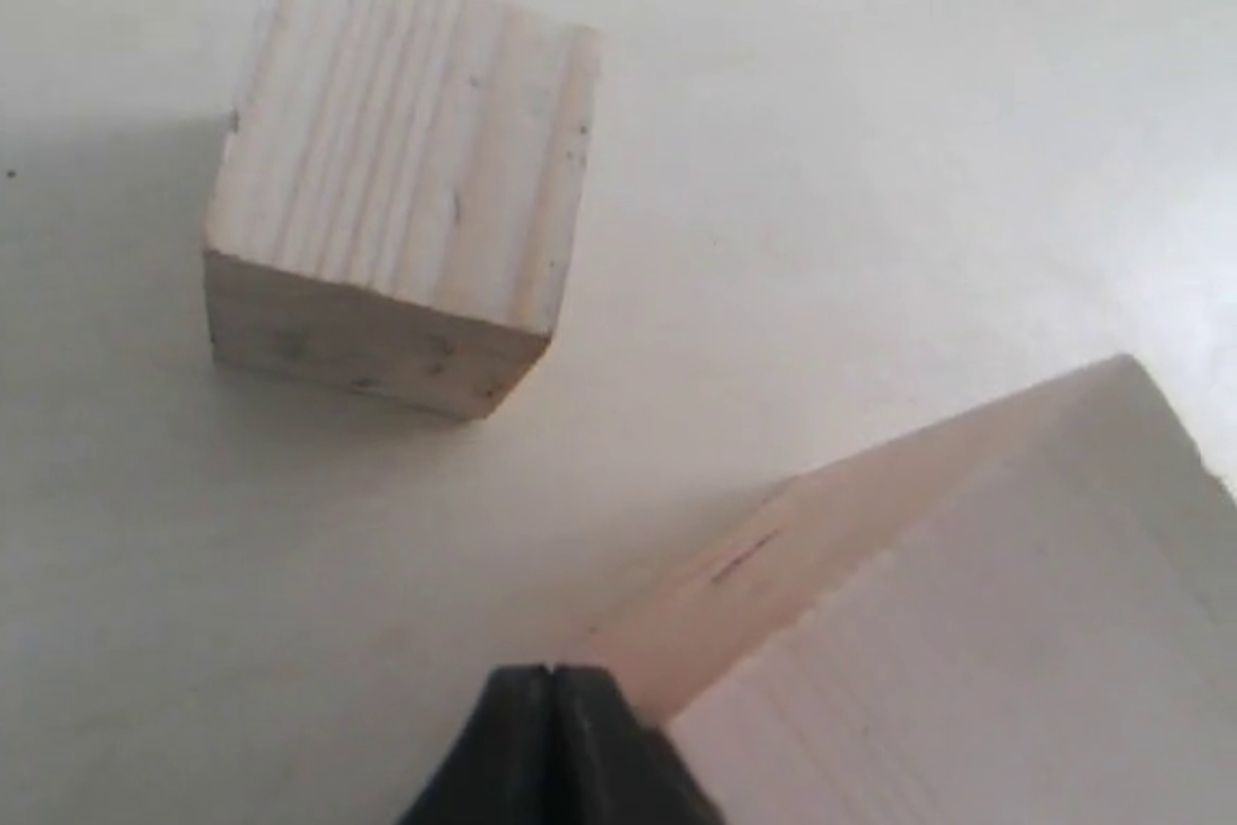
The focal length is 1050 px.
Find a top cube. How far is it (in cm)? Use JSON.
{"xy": [394, 214], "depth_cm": 14.4}
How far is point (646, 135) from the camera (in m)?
0.22
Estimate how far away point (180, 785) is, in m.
0.17
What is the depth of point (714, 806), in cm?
10.4
